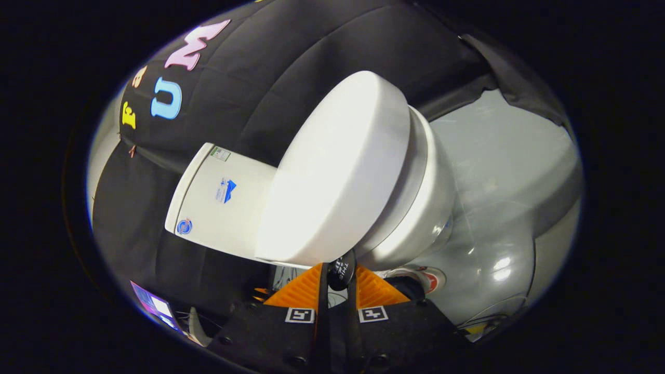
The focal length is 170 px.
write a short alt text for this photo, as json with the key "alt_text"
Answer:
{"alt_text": "fisheye view from a gripper with orange fingertips in front of a white toilet, with black cloth and colorful letters behind it"}
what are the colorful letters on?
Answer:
the black cloth
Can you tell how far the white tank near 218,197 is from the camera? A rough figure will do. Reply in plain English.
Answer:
The z-distance from the camera to the white tank near 218,197 is 0.40 metres.
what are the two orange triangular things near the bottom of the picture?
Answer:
they're the fingertips of the gripper.
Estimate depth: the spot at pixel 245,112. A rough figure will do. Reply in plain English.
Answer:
The estimated depth of the spot at pixel 245,112 from the camera is 0.57 metres.
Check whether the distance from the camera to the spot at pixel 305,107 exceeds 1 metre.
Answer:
No.
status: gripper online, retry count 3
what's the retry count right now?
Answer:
the retry count is 3.
